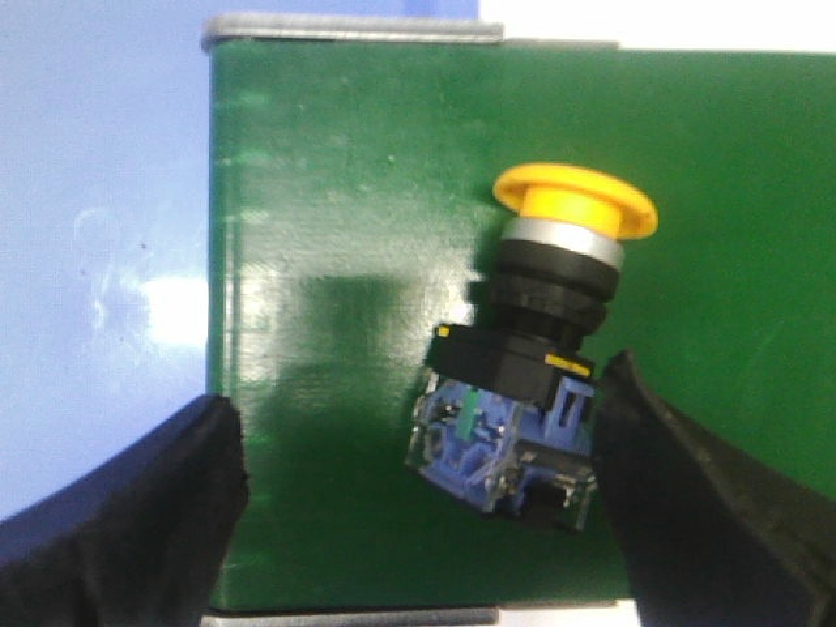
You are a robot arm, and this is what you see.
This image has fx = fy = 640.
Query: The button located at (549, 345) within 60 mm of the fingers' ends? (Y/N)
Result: Y
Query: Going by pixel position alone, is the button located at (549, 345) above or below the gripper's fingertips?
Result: above
